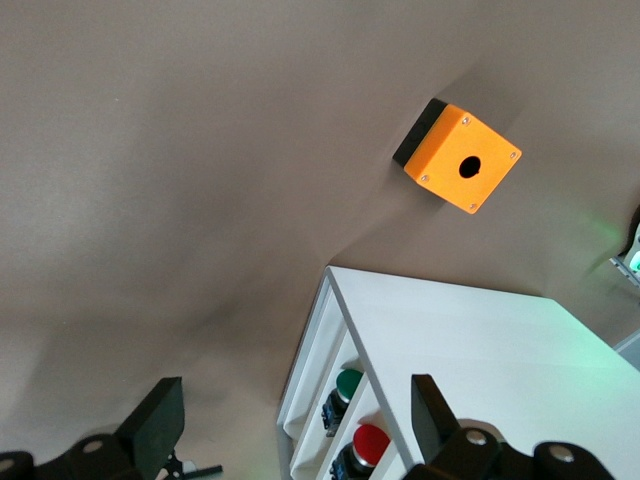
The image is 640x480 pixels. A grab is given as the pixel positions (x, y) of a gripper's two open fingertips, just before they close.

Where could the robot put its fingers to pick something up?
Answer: [[419, 188], [495, 126]]

